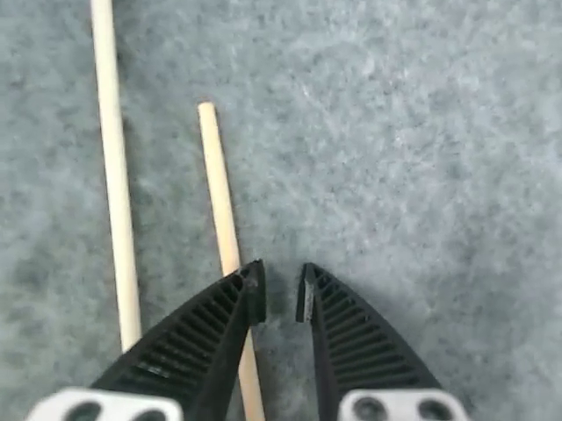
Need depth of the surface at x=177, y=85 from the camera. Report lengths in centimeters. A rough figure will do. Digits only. 12
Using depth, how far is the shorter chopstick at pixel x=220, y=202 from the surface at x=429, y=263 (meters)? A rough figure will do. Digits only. 0.07
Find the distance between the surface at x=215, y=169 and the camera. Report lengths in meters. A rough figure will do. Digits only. 0.12
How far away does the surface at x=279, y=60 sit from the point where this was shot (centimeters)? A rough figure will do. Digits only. 12
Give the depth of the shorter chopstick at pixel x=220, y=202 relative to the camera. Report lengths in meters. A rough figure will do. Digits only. 0.12
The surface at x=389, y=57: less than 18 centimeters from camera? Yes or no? yes
